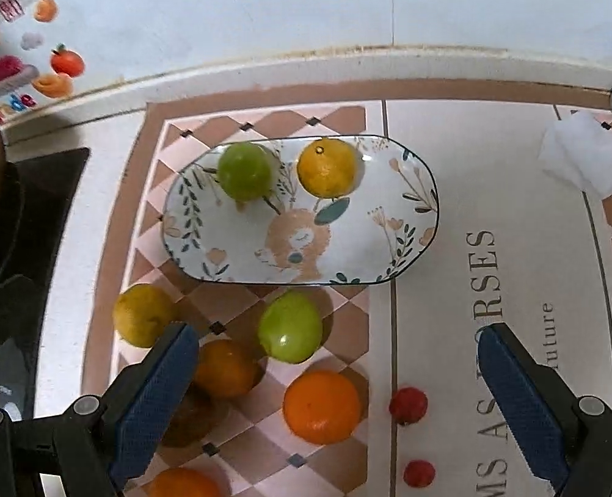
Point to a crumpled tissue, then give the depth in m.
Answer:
(581,156), 0.333 m

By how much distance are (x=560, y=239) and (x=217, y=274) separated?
34.5cm

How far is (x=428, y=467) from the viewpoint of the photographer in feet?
0.86

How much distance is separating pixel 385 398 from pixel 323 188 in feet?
0.64

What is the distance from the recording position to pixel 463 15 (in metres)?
0.33

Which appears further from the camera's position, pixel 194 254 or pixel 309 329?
pixel 194 254

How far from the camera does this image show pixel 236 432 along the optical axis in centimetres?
31.5

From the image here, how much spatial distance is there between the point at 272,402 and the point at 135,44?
0.44m

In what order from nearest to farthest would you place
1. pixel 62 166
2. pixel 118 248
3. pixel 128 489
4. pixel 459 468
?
pixel 459 468
pixel 128 489
pixel 118 248
pixel 62 166

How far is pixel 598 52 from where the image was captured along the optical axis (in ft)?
1.07

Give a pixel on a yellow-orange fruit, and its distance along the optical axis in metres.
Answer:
(329, 166), 0.331 metres

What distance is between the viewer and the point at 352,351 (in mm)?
325

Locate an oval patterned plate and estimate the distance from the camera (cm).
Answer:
[389, 235], 34.8 cm

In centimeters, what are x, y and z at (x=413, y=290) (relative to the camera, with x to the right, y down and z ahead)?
(9.7, 3.9, 33.5)

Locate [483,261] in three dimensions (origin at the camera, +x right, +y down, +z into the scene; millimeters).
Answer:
(168, 14, 331)

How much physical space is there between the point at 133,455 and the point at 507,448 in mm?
317

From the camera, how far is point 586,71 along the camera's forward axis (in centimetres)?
35.4

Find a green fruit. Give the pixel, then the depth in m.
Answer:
(245, 171), 0.352 m

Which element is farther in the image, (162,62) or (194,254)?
(162,62)

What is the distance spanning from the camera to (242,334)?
13.73 inches

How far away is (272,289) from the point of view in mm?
359
